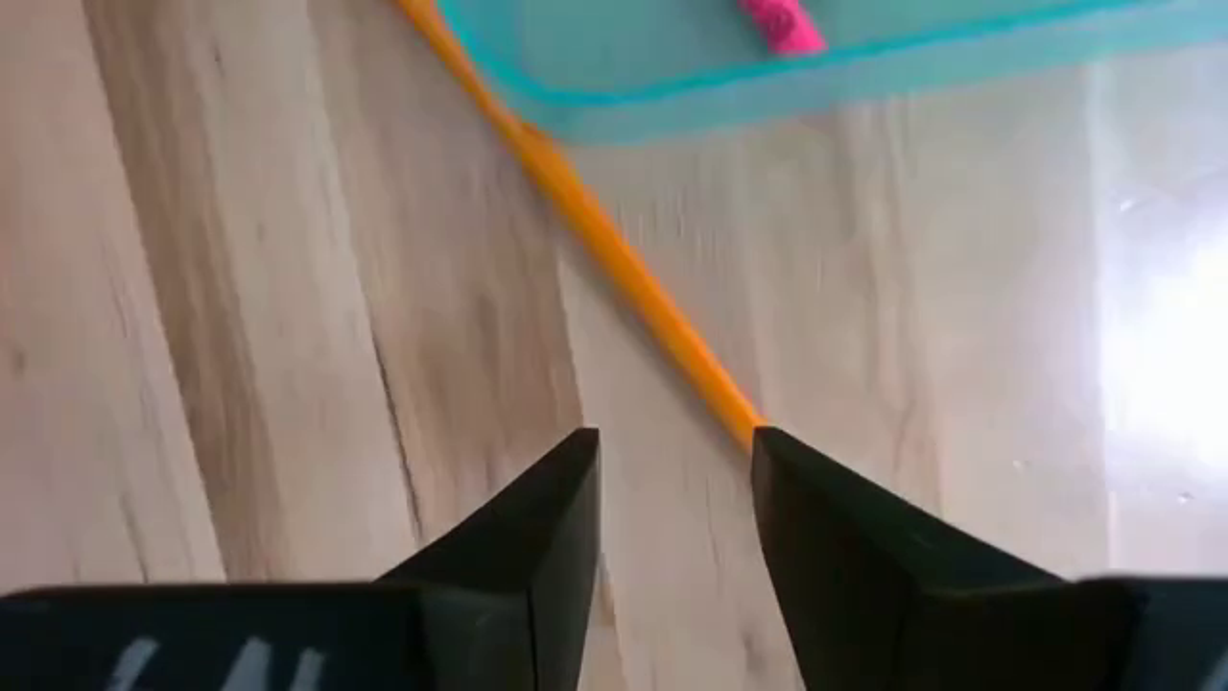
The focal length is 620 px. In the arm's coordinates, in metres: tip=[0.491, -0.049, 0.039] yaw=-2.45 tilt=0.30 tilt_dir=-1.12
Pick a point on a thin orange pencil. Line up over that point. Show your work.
Thin orange pencil: at (634, 279)
Spot straight below the gripper: (656, 409)
Offset right in the image ≈ -0.007 m
Offset up in the image ≈ 0.031 m
Image right, in the arm's axes = (cos(yaw), sin(yaw)) = (cos(-2.45), sin(-2.45)) = (-0.770, -0.638)
Image up, in the arm's axes = (-sin(yaw), cos(yaw)) = (0.638, -0.770)
Move = offset right × image right + offset up × image up = -0.007 × (-0.770, -0.638) + 0.031 × (0.638, -0.770) = (0.025, -0.019) m
Target = tip + move = (0.491, -0.049) + (0.025, -0.019) = (0.516, -0.068) m
Length of the move = √(0.025² + (-0.019)²) = 0.031 m
Lined up to begin with (within 0.02 m)? 0.031 ≥ 0.02, so no
